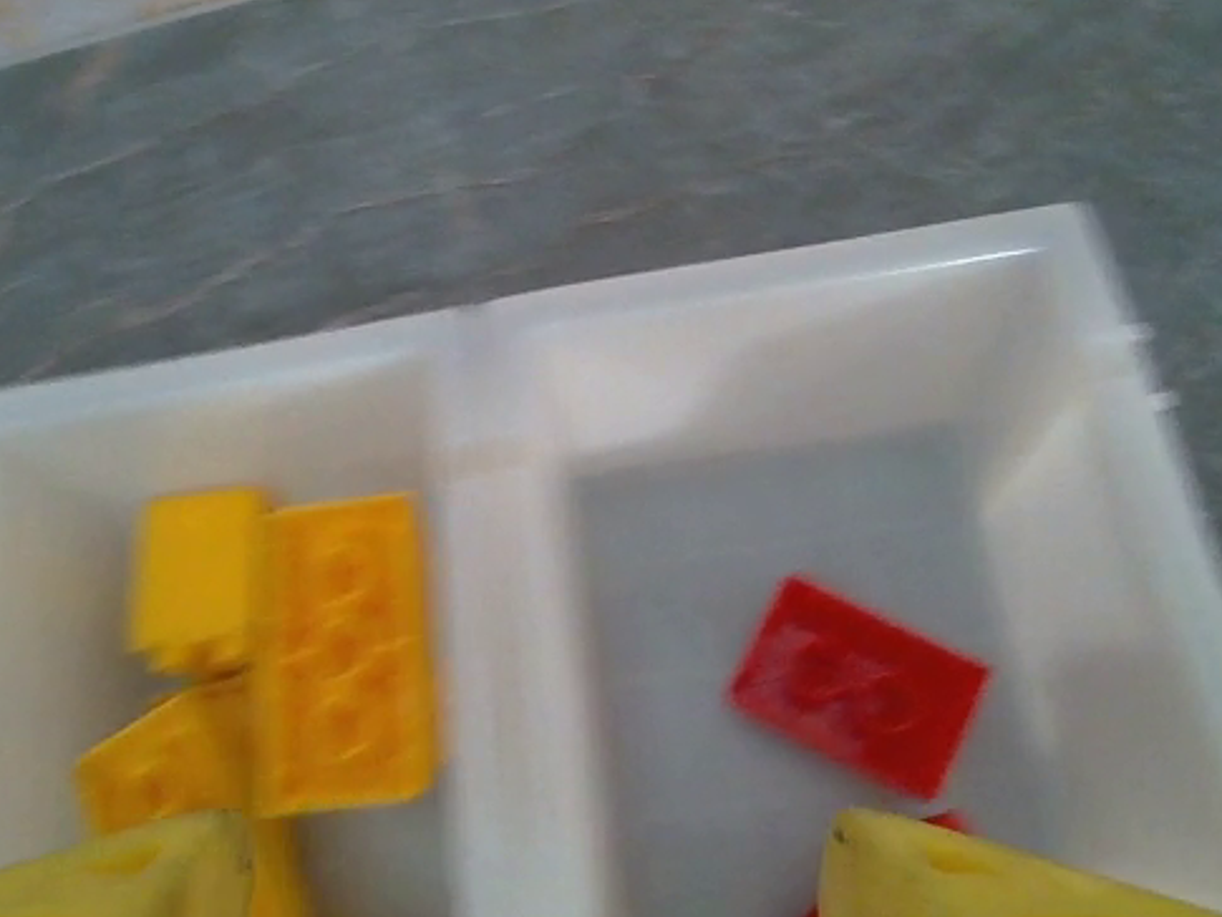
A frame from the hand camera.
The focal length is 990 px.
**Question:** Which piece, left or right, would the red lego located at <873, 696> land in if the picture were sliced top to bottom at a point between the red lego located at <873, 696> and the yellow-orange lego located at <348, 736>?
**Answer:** Right.

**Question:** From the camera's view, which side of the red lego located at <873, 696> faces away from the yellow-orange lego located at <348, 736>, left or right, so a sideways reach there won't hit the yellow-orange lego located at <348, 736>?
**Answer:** Right.

